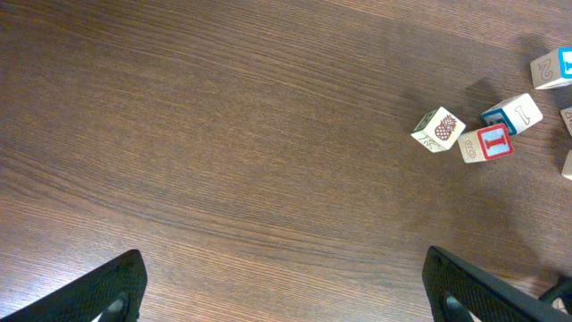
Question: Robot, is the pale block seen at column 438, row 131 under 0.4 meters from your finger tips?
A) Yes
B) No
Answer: A

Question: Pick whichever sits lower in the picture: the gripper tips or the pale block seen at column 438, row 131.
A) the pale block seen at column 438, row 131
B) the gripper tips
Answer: B

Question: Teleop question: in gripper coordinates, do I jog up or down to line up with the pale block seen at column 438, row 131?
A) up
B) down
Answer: B

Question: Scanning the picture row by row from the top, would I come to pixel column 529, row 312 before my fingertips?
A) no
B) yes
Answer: A

